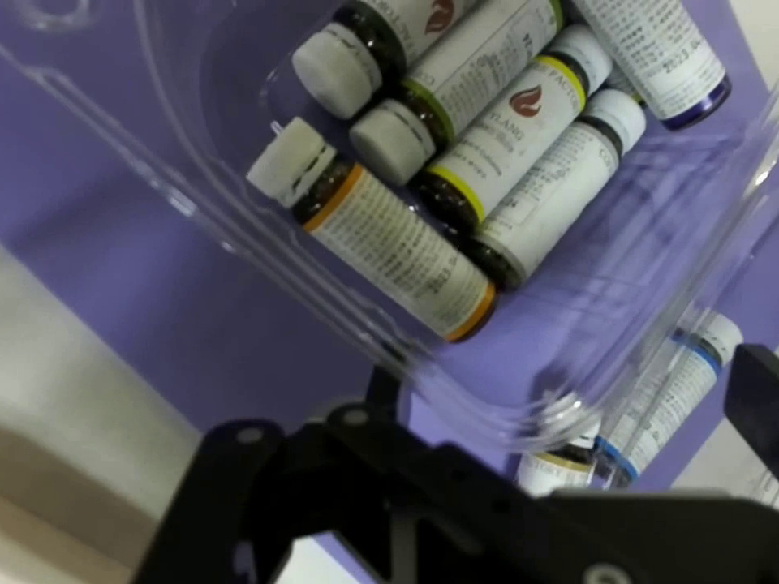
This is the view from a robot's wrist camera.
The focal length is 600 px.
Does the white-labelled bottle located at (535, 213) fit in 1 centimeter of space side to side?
no
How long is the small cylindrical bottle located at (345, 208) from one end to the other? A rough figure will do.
I make the small cylindrical bottle located at (345, 208) about 8 centimeters.
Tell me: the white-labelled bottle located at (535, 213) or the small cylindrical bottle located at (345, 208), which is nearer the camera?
It looks like the small cylindrical bottle is nearer.
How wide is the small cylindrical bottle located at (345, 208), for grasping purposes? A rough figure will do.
Around 2 centimeters across.
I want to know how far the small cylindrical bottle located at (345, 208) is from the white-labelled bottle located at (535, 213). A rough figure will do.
About 6 centimeters, straight-line.
